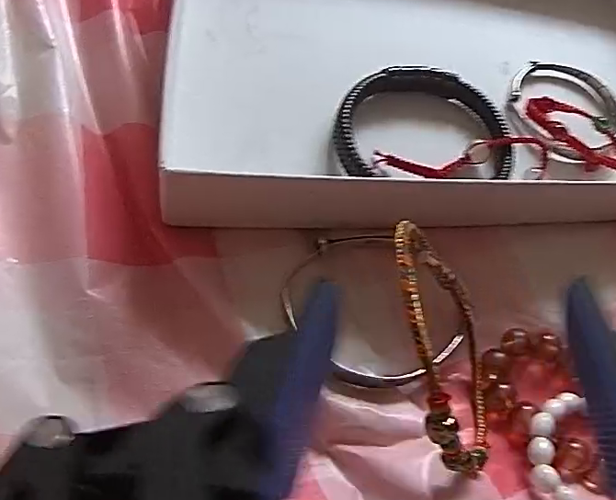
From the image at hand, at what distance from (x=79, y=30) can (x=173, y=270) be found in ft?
0.364

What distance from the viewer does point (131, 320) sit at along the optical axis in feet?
0.582

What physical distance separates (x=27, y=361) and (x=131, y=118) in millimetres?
99

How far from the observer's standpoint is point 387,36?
25.8 cm

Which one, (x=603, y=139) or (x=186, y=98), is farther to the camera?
(x=603, y=139)

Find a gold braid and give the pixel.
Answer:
[415, 303]

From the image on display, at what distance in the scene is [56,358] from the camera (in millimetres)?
164

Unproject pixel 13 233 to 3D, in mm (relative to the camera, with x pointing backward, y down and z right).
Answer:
(-173, -1, -100)

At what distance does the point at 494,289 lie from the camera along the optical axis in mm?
206

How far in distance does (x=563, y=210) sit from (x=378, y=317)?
0.090m

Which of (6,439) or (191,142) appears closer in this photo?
(6,439)

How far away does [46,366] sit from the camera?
0.531ft

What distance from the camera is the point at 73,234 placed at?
0.182 m

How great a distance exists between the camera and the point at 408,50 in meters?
0.257

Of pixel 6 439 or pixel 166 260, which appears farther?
pixel 166 260

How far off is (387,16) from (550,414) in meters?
0.200

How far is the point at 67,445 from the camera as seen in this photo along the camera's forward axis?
0.079m

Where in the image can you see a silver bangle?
(359,368)

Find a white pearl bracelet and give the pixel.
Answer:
(580, 478)

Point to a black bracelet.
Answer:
(415, 119)

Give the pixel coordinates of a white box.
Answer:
(451, 198)

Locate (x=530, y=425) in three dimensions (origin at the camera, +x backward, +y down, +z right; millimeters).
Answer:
(-177, 62, 71)
